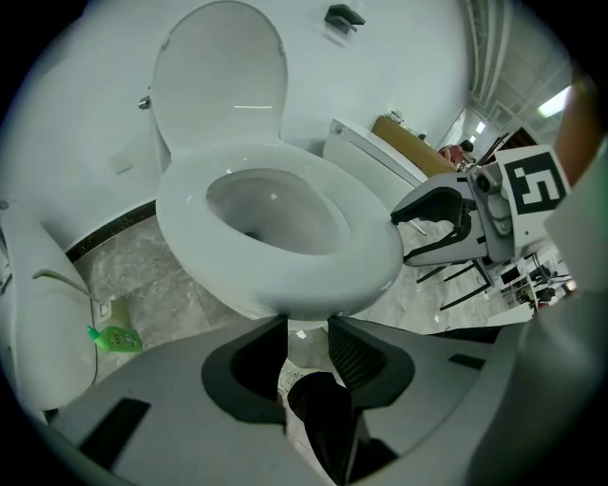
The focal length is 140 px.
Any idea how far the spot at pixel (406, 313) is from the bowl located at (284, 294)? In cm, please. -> Approximately 89.9 cm
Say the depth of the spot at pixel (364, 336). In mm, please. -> Approximately 66 mm
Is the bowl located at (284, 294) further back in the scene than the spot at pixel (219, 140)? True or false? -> False
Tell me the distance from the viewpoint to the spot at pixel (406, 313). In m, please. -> Approximately 0.682 m
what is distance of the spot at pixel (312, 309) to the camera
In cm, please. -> Approximately 10.1 cm
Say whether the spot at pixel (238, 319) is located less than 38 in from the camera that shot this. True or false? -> True
